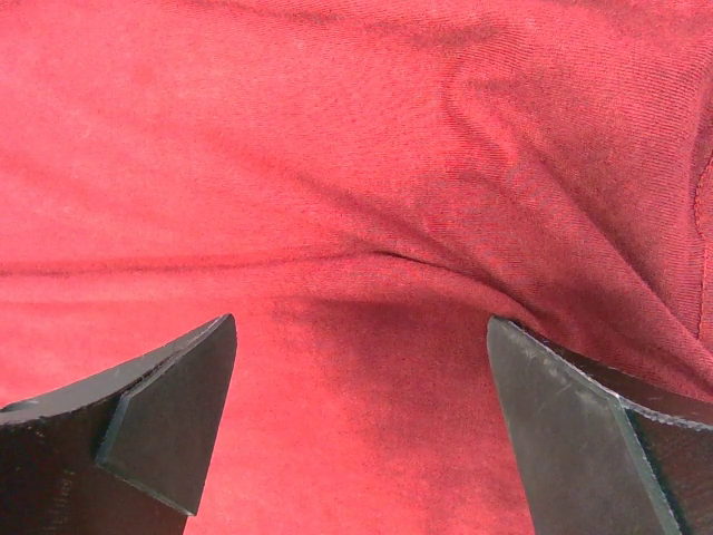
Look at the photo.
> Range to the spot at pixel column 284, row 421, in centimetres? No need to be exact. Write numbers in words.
Nineteen centimetres
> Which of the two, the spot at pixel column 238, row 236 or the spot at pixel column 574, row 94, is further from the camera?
The spot at pixel column 238, row 236
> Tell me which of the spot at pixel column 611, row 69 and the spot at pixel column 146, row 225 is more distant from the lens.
The spot at pixel column 146, row 225
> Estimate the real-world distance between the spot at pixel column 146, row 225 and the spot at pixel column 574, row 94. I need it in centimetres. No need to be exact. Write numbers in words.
Eighteen centimetres
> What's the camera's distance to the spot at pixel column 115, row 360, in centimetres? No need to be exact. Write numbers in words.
Twenty-two centimetres
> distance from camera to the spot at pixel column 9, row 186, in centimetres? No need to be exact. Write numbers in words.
Twenty-two centimetres
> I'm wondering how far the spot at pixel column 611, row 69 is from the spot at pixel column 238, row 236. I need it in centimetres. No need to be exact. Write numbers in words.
Fourteen centimetres
